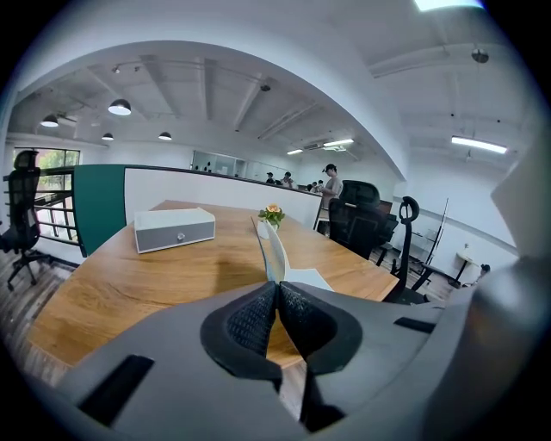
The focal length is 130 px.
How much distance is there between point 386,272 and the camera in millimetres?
456

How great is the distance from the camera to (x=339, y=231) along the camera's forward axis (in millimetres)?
1096

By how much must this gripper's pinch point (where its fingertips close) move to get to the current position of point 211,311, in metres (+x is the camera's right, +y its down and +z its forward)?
(-0.042, -0.004, -0.053)

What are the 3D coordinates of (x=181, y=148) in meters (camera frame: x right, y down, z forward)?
(-3.793, -2.878, 4.177)

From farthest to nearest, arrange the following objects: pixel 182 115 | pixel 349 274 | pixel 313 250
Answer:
pixel 182 115 → pixel 313 250 → pixel 349 274

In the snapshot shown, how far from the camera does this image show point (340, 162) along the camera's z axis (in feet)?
15.908

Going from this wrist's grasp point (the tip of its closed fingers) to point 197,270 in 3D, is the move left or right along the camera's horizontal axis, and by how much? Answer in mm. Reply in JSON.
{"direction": "left", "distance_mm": 199}

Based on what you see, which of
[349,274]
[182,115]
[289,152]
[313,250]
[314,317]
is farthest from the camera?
[289,152]

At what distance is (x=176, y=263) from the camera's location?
277 mm

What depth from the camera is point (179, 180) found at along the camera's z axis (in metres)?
0.812

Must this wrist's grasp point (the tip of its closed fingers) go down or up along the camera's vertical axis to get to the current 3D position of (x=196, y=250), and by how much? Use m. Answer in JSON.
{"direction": "down", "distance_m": 0.039}

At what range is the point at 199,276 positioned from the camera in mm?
265

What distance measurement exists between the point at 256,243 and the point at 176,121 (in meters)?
6.498

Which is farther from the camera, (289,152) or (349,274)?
(289,152)

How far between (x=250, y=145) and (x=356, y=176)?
4.690 m

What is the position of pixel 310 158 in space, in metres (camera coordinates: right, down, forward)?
(1.699, -3.000, 5.931)

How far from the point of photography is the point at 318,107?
9.303 feet

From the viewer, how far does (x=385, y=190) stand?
11.456 ft

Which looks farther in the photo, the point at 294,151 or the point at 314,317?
the point at 294,151

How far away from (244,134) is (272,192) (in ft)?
18.059

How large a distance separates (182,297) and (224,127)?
638.5cm

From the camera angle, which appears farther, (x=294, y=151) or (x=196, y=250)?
(x=294, y=151)

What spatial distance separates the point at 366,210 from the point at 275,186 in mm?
767

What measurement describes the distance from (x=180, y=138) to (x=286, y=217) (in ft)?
19.334

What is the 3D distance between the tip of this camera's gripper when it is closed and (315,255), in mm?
438

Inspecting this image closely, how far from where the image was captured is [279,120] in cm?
400.6

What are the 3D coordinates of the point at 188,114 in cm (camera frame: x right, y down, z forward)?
(-344.9, -422.6, 375.3)
